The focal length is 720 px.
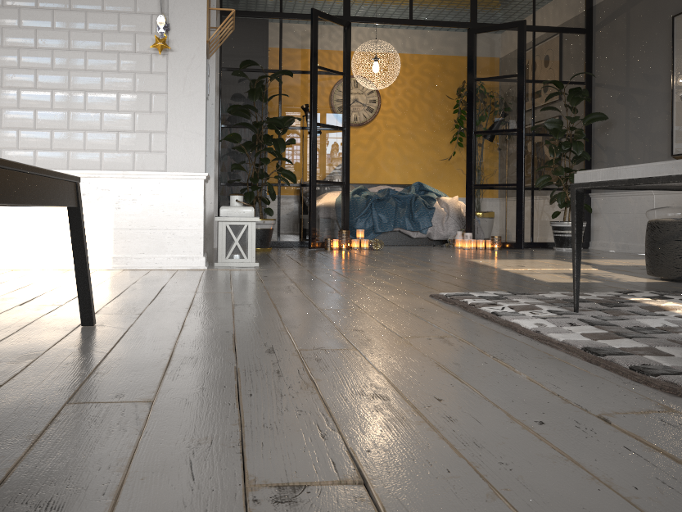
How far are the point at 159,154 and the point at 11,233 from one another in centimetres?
98

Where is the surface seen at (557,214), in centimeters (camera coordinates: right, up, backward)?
(223, 43, -744)

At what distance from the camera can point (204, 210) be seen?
460cm

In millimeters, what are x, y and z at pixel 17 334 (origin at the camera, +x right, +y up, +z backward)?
(-924, -224, -2082)

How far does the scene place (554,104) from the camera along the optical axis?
25.3 feet

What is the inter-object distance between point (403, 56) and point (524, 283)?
6950 mm

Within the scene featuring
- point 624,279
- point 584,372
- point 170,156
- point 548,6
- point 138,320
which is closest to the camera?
point 584,372

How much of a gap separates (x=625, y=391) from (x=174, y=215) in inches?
134

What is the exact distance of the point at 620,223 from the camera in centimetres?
726

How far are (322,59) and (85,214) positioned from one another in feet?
11.0

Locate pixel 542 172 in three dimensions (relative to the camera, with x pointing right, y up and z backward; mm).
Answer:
(2157, 896, -7733)

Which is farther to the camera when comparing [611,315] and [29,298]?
[29,298]

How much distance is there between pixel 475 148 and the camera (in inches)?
297

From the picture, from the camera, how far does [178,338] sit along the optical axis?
80.2 inches

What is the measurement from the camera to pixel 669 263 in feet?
12.9

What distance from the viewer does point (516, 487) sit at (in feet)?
3.16

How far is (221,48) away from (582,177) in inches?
213

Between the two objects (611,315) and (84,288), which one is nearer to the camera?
(84,288)

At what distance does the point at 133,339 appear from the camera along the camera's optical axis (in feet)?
6.64

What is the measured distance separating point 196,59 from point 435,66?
6.40m

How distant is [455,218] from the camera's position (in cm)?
801

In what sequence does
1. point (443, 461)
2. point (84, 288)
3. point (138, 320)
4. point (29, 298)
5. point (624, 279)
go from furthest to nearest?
point (624, 279), point (29, 298), point (138, 320), point (84, 288), point (443, 461)

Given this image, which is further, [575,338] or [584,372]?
[575,338]
